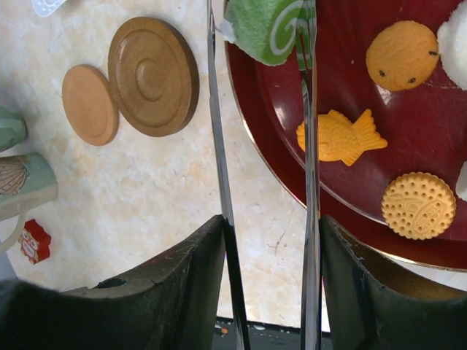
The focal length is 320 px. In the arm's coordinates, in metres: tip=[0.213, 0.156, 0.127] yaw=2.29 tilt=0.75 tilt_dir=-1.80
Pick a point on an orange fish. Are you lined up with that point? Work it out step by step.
Orange fish: pixel (340, 137)
Going straight down, the gripper lands at: (343, 169)
Offset right in the picture ~ 0.001 m
Offset up in the picture ~ 0.027 m
Picture right, in the arm's axes = (cos(yaw), sin(yaw)) = (cos(2.29), sin(2.29)) = (-0.659, 0.752)
Picture up, in the arm's axes = (-sin(yaw), cos(yaw)) = (-0.752, -0.659)
Move = offset right * picture right + offset up * picture up = 0.001 * (-0.659, 0.752) + 0.027 * (-0.752, -0.659) = (-0.021, -0.017) m
Goal = tip + move = (0.213, 0.156) + (-0.021, -0.017) = (0.192, 0.139) m
Distance to move = sqrt((-0.021)**2 + (-0.017)**2) = 0.027 m
Lined up (within 0.02 m)? 0.027 >= 0.02, so no
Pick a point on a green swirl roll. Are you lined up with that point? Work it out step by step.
Green swirl roll: pixel (267, 25)
Going straight down, the gripper lands at: (343, 169)
Offset right in the picture ~ -0.021 m
Offset up in the picture ~ 0.090 m
Picture right, in the arm's axes = (cos(yaw), sin(yaw)) = (cos(2.29), sin(2.29)) = (-0.659, 0.752)
Picture up, in the arm's axes = (-sin(yaw), cos(yaw)) = (-0.752, -0.659)
Move = offset right * picture right + offset up * picture up = -0.021 * (-0.659, 0.752) + 0.090 * (-0.752, -0.659) = (-0.054, -0.075) m
Goal = tip + move = (0.213, 0.156) + (-0.054, -0.075) = (0.159, 0.081) m
Distance to move = sqrt((-0.054)**2 + (-0.075)**2) = 0.092 m
Lined up (within 0.02 m)? 0.092 >= 0.02, so no
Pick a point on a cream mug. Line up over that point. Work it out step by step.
Cream mug: pixel (4, 186)
Going straight down, the gripper lands at: (343, 169)
Offset right in the picture ~ -0.411 m
Offset up in the picture ~ -0.063 m
Picture right, in the arm's axes = (cos(yaw), sin(yaw)) = (cos(2.29), sin(2.29)) = (-0.659, 0.752)
Picture up, in the arm's axes = (-sin(yaw), cos(yaw)) = (-0.752, -0.659)
Move = offset right * picture right + offset up * picture up = -0.411 * (-0.659, 0.752) + (-0.063) * (-0.752, -0.659) = (0.318, -0.268) m
Goal = tip + move = (0.213, 0.156) + (0.318, -0.268) = (0.531, -0.112) m
Distance to move = sqrt(0.318**2 + (-0.268)**2) = 0.416 m
Lined up before the move (within 0.02 m)? 0.416 >= 0.02, so no
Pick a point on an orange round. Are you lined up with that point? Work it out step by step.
Orange round: pixel (402, 55)
Going straight down, the gripper lands at: (343, 169)
Offset right in the picture ~ 0.035 m
Offset up in the picture ~ 0.081 m
Picture right, in the arm's axes = (cos(yaw), sin(yaw)) = (cos(2.29), sin(2.29)) = (-0.659, 0.752)
Picture up, in the arm's axes = (-sin(yaw), cos(yaw)) = (-0.752, -0.659)
Move = offset right * picture right + offset up * picture up = 0.035 * (-0.659, 0.752) + 0.081 * (-0.752, -0.659) = (-0.084, -0.027) m
Goal = tip + move = (0.213, 0.156) + (-0.084, -0.027) = (0.129, 0.129) m
Distance to move = sqrt((-0.084)**2 + (-0.027)**2) = 0.088 m
Lined up (within 0.02 m)? 0.088 >= 0.02, so no
